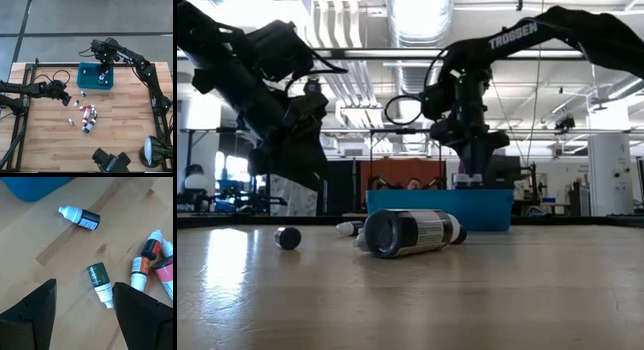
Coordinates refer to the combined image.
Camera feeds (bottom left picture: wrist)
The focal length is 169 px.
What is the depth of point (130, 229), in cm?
23.3
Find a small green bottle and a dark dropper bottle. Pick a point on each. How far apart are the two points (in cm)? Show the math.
Small green bottle: at (100, 279), depth ≈ 17.7 cm
Dark dropper bottle: at (81, 216), depth ≈ 19.0 cm
Offset in the image plane ≈ 7.2 cm
Depth offset = 19.0 - 17.7 = 1.3 cm
Distance = √(offset in the image plane² + depth offset²) = √(7.2² + 1.3²) = 7.3 cm
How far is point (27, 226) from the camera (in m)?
0.18
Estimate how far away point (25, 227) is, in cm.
18.2
